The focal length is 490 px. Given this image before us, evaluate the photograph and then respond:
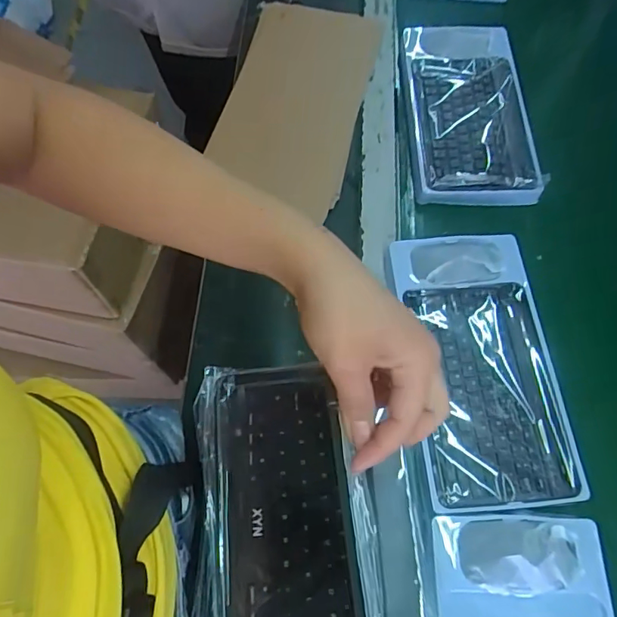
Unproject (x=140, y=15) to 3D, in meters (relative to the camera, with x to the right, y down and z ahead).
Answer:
(-0.342, -0.596, 1.005)

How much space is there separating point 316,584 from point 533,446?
11.45 inches

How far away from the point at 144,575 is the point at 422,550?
221 mm

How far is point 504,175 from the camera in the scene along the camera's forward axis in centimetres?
67.7

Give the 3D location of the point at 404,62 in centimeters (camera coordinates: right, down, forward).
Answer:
(15.7, -40.0, 80.3)

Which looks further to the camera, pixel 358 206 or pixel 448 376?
pixel 358 206

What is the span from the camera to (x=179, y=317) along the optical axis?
986 millimetres

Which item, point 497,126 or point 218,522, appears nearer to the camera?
point 218,522

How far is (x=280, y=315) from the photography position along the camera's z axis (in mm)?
619

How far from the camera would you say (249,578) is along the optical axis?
0.387 m

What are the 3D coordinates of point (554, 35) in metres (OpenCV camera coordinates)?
(0.538, -0.597, 1.080)

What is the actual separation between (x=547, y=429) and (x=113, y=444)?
449mm

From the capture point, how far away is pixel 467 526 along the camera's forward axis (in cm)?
50.1

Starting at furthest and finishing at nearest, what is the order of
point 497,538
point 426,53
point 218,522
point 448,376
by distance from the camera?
point 426,53 > point 448,376 > point 497,538 > point 218,522

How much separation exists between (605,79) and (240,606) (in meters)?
1.160

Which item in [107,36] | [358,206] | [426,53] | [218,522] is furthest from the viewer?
[107,36]

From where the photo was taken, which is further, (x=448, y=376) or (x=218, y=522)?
(x=448, y=376)

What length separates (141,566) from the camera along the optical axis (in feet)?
0.972

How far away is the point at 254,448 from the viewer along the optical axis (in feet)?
1.402

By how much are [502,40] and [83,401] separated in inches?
32.94

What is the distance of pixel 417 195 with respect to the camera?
69.4 cm

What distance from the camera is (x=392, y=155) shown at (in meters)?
0.742
